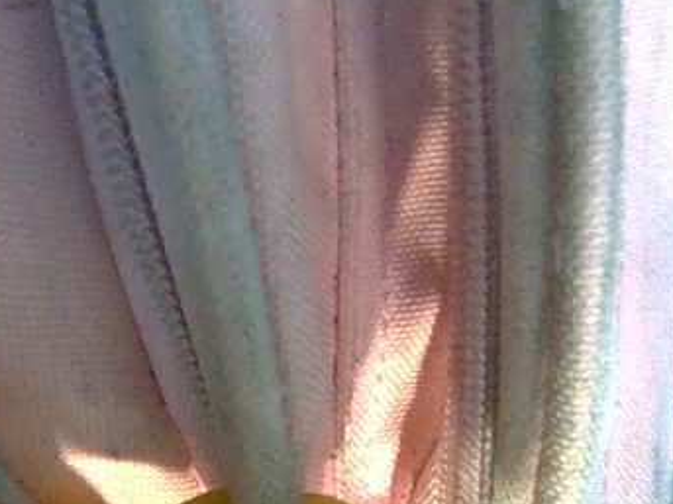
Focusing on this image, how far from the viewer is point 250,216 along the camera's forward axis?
79mm

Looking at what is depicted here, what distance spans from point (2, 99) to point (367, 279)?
4.7 cm

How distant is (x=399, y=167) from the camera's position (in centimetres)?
9.4

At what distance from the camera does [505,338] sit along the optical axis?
96 millimetres

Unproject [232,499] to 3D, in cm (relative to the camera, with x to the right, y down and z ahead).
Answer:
(-1.1, 2.7, 8.2)

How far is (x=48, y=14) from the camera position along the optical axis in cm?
7.7

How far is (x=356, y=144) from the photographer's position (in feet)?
0.298

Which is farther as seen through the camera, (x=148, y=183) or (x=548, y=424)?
(x=548, y=424)

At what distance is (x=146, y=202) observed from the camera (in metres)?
0.078

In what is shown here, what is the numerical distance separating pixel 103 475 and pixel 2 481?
1.2 centimetres

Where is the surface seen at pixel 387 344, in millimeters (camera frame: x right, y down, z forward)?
(6, 12, 99)

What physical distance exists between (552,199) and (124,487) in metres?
0.062

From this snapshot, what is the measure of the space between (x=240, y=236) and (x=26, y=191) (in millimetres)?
25

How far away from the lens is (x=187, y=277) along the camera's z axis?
0.079 meters

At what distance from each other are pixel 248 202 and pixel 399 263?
2.6 cm

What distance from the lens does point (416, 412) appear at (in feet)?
0.341

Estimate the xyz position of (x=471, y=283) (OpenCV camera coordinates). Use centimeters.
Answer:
(1.6, 0.4, 9.5)

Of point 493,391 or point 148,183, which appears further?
point 493,391

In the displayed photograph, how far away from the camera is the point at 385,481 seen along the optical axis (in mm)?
106

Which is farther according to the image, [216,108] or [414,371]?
[414,371]

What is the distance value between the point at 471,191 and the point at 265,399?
0.112ft
